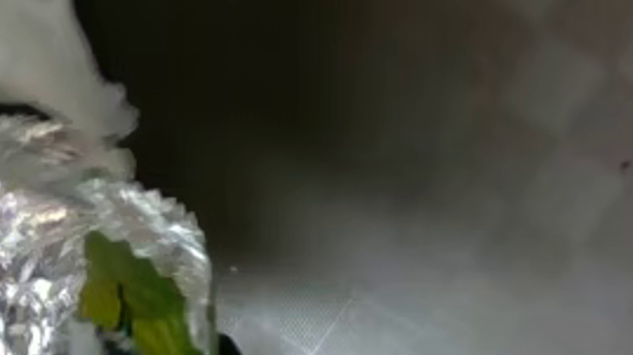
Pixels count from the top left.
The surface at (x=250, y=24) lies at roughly 11.6 cm from the camera.
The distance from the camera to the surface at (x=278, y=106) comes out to 11.9 cm.
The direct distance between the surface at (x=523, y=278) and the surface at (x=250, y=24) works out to 5.9 cm.
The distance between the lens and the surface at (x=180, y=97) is 11.7 cm.
